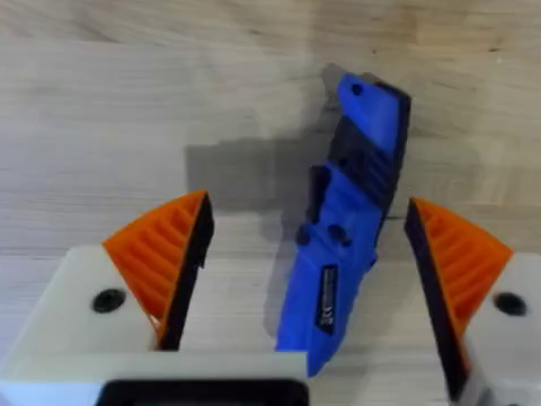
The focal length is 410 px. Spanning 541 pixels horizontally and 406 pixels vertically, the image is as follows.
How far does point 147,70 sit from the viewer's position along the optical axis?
0.824 ft

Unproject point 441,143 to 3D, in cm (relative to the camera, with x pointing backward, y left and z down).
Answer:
(-26.9, -11.5, -4.0)

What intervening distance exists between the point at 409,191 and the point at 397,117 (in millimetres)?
76

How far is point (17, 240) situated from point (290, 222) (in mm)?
178

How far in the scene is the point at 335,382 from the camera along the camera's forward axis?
331mm

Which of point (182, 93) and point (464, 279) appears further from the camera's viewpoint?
point (182, 93)

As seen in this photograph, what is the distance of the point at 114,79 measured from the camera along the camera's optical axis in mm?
252

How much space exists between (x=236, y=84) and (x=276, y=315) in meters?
0.168

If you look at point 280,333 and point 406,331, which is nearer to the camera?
point 280,333

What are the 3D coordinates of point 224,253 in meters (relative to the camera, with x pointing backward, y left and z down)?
(-0.291, 0.031, 0.035)

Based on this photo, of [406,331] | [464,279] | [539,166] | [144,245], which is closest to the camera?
[464,279]

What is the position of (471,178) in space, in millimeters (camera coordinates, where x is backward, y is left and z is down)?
(-278, -141, -17)

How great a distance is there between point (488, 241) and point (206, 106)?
0.596ft

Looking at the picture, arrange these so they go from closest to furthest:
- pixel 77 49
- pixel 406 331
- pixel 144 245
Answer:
pixel 144 245 < pixel 77 49 < pixel 406 331

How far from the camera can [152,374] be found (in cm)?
9.5

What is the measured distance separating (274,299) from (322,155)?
11.2 cm

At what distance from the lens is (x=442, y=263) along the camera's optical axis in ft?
0.445

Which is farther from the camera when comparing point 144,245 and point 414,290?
point 414,290

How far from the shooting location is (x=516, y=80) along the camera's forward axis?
10.12 inches

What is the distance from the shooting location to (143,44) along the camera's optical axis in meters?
0.246

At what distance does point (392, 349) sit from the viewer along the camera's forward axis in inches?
12.69

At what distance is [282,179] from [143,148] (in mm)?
90

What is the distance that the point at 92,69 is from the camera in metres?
0.250
